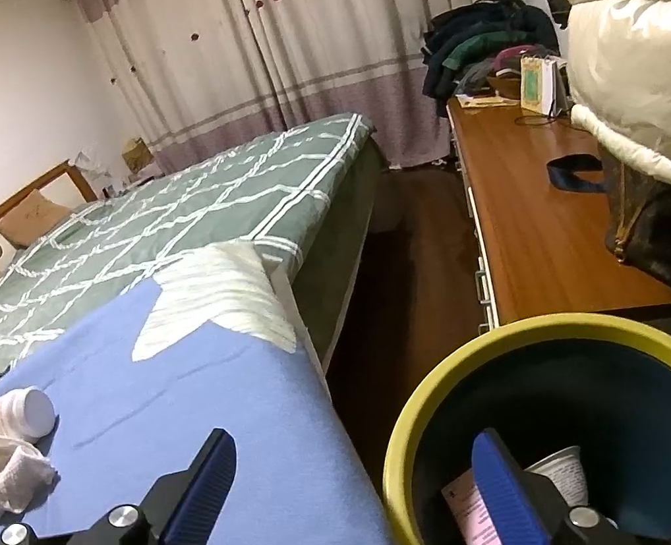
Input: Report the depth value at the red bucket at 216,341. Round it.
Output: I can't find the red bucket in this picture.
Input: Point to the wooden desk, then give the depth in metres.
Output: 542,232, 0.6 m
